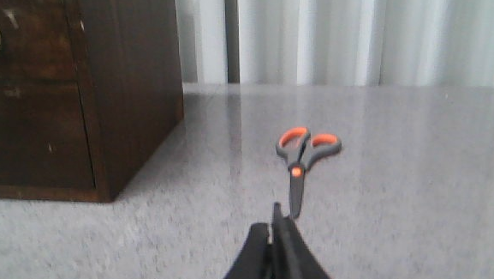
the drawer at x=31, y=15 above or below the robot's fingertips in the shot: above
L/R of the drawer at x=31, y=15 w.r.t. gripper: left
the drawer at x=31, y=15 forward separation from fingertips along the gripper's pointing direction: 25 cm
